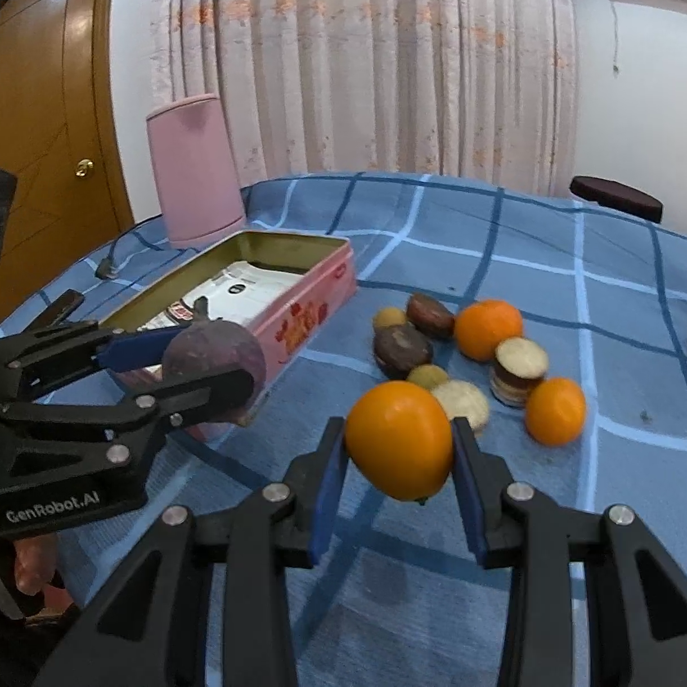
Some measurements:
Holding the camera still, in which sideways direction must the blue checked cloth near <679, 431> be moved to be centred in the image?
left
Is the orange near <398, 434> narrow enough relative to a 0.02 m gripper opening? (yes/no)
no
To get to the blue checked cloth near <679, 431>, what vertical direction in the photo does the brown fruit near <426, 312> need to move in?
down
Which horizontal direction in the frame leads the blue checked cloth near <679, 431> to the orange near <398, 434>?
left
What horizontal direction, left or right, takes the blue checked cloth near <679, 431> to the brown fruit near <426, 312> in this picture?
left
